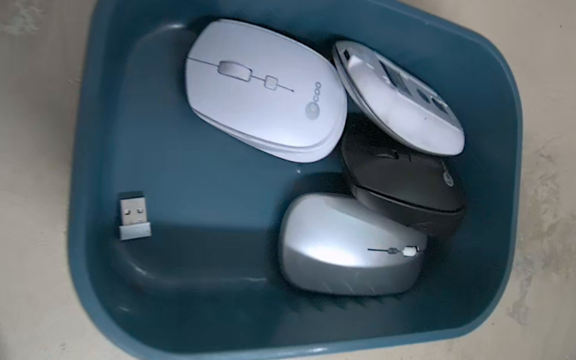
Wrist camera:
Operator: At what distance from the camera does the small USB dongle @ (135, 217) appear?
Robot: Roughly 21 cm.
Operator: At what distance from the camera does the spot at pixel (213, 294) appear?
Robot: Roughly 22 cm.
Operator: At what distance from the camera does the upturned white mouse @ (399, 100) appear?
Robot: Roughly 22 cm.
Operator: At what distance from the camera does the black mouse @ (404, 192) appear?
Robot: Roughly 23 cm.
Operator: At what distance from the camera does the silver mouse @ (349, 242) appear?
Robot: Roughly 24 cm.
Operator: At what distance from the camera does the spot at pixel (235, 119) appear?
Robot: Roughly 21 cm.
Operator: The spot at pixel (238, 111) is how far from the camera?
Robot: That's 21 cm.
Operator: How far is the small USB dongle @ (135, 217) away from the silver mouse @ (349, 242)?
Robot: Somewhere around 12 cm.
